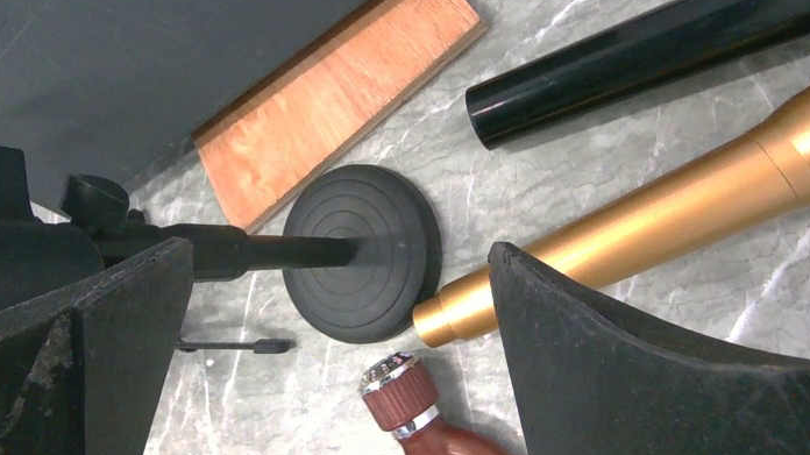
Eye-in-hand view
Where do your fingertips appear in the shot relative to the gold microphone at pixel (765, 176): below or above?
below
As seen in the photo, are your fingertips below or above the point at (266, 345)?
above
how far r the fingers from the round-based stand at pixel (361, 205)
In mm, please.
155
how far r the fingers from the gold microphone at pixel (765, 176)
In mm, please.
166
